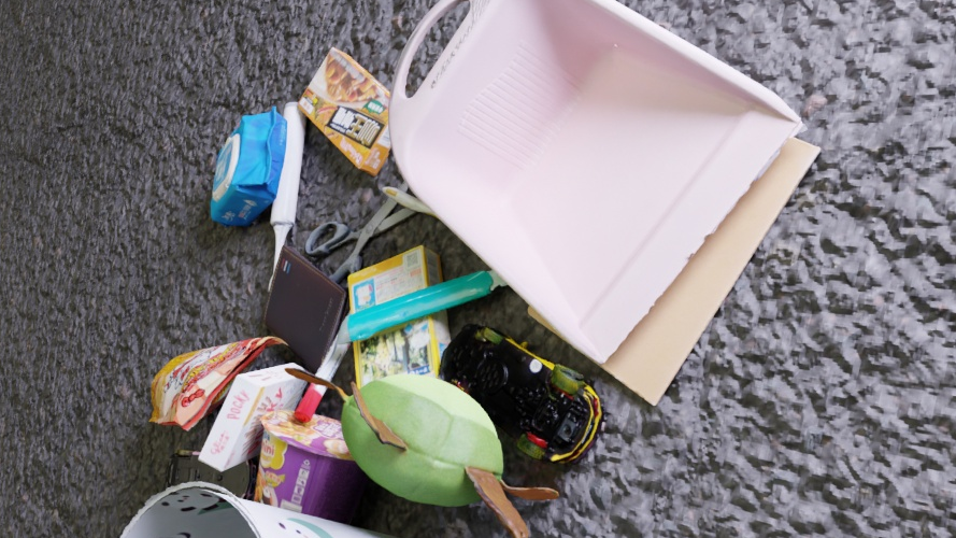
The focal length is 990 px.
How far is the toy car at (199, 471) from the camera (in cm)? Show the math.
Opposite edges: (169, 466), (255, 479)
Real size across the view ≈ 9.2 cm
Size in the image = √((255 - 169)² + (479 - 466)²) = 87 px
Distance = focal length × real size / size in the image = 990 × 9.2 / 87 = 104.7 cm
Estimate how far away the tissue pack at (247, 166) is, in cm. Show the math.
Opposite edges: (258, 113), (238, 226)
Real size across the view ≈ 12.6 cm
Size in the image = √((258 - 238)² + (226 - 113)²) = 115 px
Distance = focal length × real size / size in the image = 990 × 12.6 / 115 = 108.5 cm
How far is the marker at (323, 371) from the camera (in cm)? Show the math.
Opposite edges: (349, 317), (295, 420)
Real size across the view ≈ 10.7 cm
Size in the image = √((349 - 295)² + (420 - 317)²) = 116 px
Distance = focal length × real size / size in the image = 990 × 10.7 / 116 = 91.3 cm
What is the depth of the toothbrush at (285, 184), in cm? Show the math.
Opposite edges: (291, 102), (269, 290)
Real size across the view ≈ 20.5 cm
Size in the image = √((291 - 269)² + (290 - 102)²) = 189 px
Distance = focal length × real size / size in the image = 990 × 20.5 / 189 = 107.4 cm
